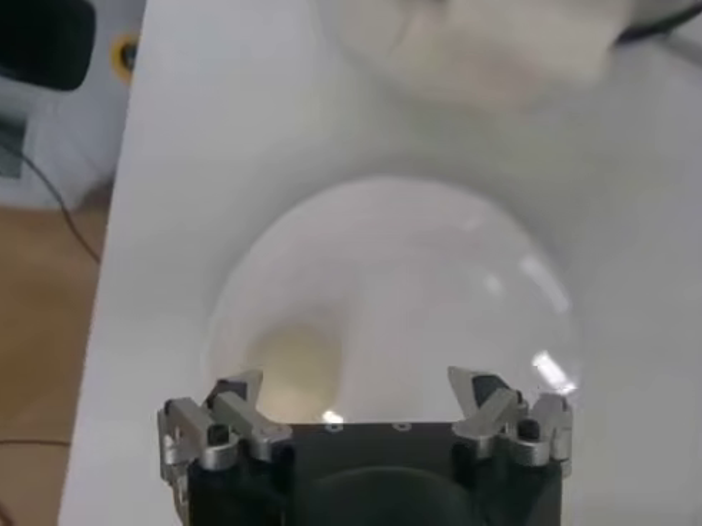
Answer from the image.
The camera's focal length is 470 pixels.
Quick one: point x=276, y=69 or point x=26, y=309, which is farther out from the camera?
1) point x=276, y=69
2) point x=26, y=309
2)
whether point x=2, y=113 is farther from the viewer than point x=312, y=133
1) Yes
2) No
1)
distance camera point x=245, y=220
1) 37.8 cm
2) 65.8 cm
1)
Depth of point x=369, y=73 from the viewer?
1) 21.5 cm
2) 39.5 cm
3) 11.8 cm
2)
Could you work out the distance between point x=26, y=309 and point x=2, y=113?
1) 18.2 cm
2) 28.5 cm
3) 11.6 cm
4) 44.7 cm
4)
